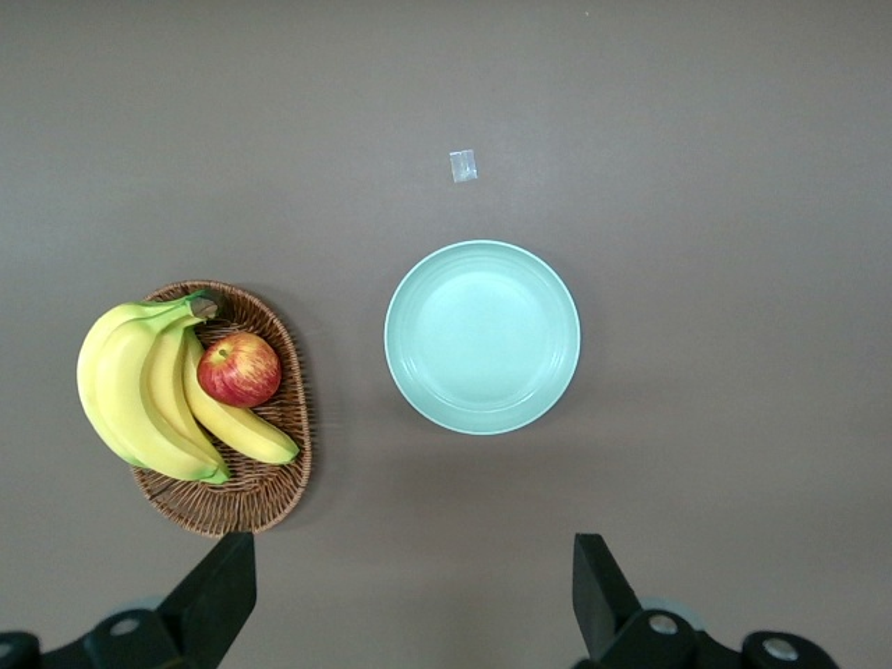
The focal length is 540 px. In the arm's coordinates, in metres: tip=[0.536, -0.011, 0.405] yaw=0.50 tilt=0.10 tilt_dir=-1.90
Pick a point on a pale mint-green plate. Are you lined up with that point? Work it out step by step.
Pale mint-green plate: pixel (481, 326)
Spot straight below the gripper: (470, 338)
Gap right in the image ≈ 0.011 m
Gap up in the image ≈ 0.012 m
Image right, in the arm's axes = (cos(yaw), sin(yaw)) = (cos(0.50), sin(0.50)) = (0.878, 0.479)
Image up, in the arm's axes = (-sin(yaw), cos(yaw)) = (-0.479, 0.878)
Move = gap right * image right + gap up * image up = 0.011 * (0.878, 0.479) + 0.012 * (-0.479, 0.878) = (0.004, 0.016) m
Target = tip + move = (0.536, -0.011) + (0.004, 0.016) = (0.540, 0.005) m
Length of the move = sqrt(0.004^2 + 0.016^2) = 0.016 m
Lined up (within 0.02 m)? 0.016 < 0.02, so yes
